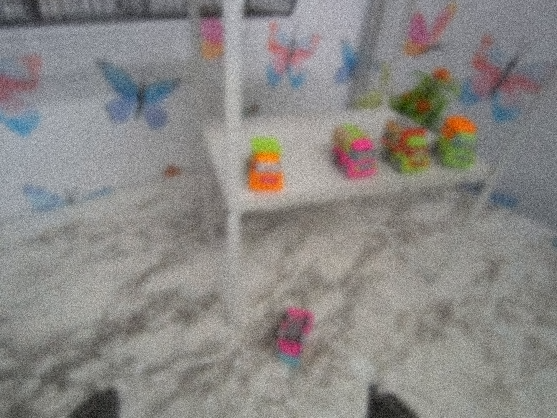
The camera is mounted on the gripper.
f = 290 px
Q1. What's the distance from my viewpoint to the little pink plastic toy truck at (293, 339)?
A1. 31.0 centimeters

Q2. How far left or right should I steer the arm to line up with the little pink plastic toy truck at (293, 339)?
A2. right 5.6 centimeters

